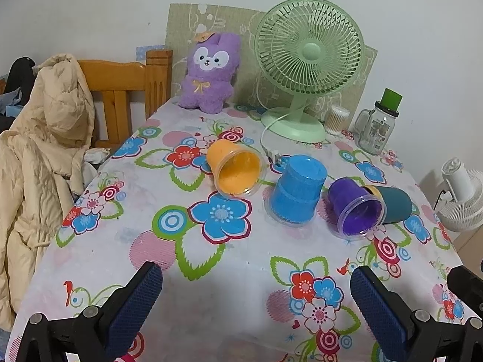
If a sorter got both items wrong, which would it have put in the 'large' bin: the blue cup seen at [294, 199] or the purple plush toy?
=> the blue cup
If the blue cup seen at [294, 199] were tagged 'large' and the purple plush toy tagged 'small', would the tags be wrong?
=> yes
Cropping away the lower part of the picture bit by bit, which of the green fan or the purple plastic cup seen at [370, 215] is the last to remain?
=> the green fan
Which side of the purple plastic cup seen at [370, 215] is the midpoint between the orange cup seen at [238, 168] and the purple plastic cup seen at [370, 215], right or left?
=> left
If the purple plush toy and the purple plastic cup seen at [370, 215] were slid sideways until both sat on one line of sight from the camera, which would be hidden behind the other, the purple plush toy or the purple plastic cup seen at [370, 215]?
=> the purple plush toy
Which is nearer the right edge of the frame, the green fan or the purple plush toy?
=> the green fan
